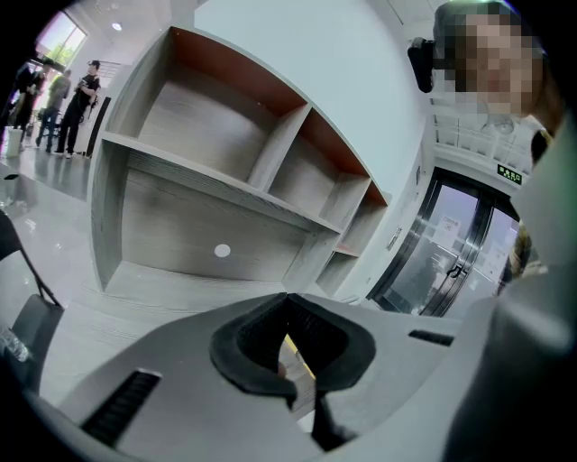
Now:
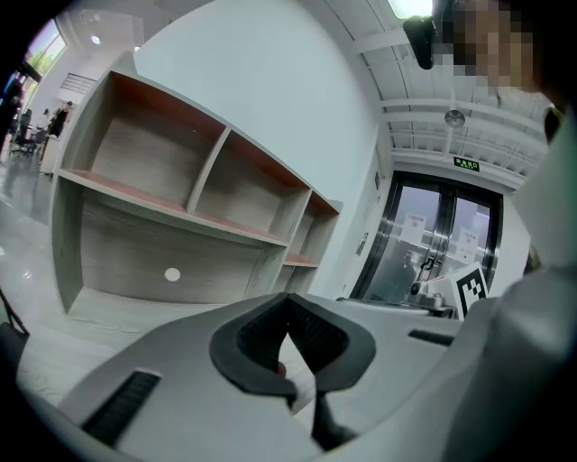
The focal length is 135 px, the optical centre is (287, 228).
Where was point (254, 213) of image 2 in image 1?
[309, 196]
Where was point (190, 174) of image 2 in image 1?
[252, 150]
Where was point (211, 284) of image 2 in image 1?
[257, 263]
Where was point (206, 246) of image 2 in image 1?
[260, 225]
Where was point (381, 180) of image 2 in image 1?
[422, 175]
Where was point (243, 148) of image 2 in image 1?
[314, 128]
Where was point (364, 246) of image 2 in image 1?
[395, 242]
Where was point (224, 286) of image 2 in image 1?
[268, 266]
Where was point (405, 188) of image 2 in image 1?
[444, 187]
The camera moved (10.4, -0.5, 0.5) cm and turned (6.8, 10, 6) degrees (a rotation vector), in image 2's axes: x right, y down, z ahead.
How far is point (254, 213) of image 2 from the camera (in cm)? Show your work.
In image 1: (309, 196)
Lens distortion: small
Corrected for the turn = (309, 196) rotated by (-6.8, -10, -6) degrees = (283, 212)
Shift in x = 283 - 254 = 29 px
Pixels from centre = 283 - 287 = -4 px
Depth = (focal length · move right - pixels from centre · move ahead) / shift = (135 · 10.4 - (-4) · 0.5) / 29 = (1404 - (-2)) / 29 = 1406 / 29 = 48.5 cm
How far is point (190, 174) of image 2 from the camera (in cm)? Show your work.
In image 1: (252, 150)
Lens distortion: too large to triangulate
Depth by eye ≈ 31.9 cm
